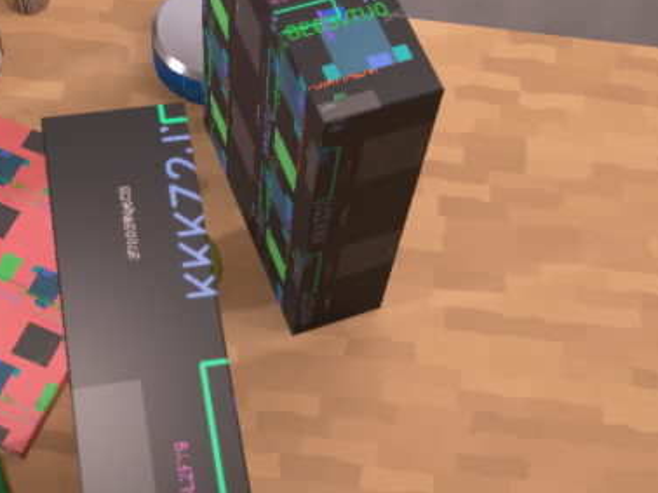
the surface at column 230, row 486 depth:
37 centimetres
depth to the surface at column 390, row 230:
63 centimetres
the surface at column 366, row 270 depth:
66 centimetres
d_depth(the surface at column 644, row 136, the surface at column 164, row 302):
41 centimetres
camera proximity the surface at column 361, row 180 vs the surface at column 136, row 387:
the surface at column 136, row 387
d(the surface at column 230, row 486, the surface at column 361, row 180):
23 centimetres
